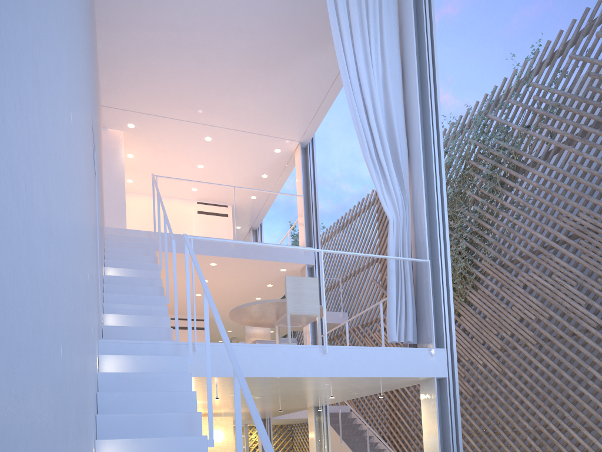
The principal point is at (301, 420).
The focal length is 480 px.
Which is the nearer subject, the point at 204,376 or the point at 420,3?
the point at 204,376

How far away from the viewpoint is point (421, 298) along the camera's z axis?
111 inches

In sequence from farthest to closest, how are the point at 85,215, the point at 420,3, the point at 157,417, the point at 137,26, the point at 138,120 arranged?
1. the point at 138,120
2. the point at 137,26
3. the point at 420,3
4. the point at 157,417
5. the point at 85,215

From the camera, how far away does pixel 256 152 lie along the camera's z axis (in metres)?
4.70

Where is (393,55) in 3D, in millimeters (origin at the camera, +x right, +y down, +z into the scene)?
(548, -2177, 2883)

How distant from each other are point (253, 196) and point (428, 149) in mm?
3146

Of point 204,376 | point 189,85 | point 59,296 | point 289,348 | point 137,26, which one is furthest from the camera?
point 189,85

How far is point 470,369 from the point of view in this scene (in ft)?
15.8

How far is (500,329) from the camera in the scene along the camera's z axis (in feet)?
14.7

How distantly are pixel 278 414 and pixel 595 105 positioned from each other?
3781 millimetres

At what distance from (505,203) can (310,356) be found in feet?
10.3

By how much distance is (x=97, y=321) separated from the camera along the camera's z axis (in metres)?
2.11

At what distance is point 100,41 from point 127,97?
54cm

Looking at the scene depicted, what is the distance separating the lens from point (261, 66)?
364cm

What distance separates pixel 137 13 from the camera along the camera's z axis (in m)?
3.15

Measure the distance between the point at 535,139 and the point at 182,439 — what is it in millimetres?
4293

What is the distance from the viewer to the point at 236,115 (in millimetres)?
4161

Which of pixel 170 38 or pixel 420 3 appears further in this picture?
pixel 170 38

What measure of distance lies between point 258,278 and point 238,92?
1.55m

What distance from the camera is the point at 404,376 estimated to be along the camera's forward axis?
265cm

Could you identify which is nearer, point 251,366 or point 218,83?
point 251,366

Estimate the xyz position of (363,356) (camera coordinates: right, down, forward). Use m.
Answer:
(0.33, -0.34, 2.57)

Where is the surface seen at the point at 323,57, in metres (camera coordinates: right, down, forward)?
(0.17, -2.68, 3.58)
